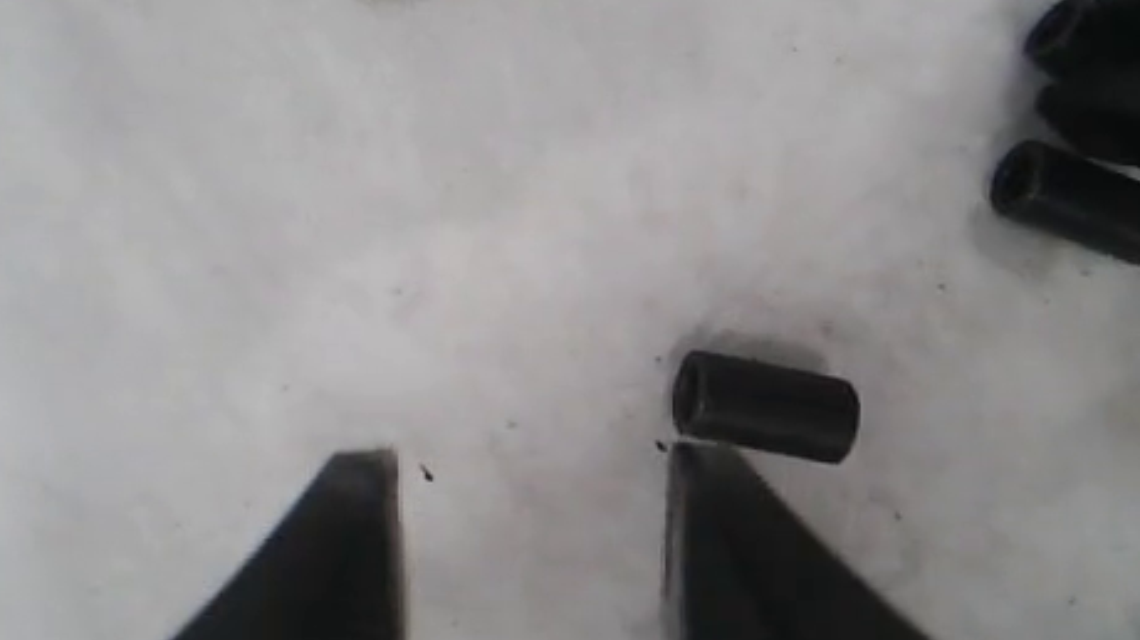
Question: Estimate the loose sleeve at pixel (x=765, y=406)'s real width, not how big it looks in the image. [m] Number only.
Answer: 0.018

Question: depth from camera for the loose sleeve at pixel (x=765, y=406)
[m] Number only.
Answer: 0.247

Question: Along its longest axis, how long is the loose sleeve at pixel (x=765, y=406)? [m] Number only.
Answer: 0.039

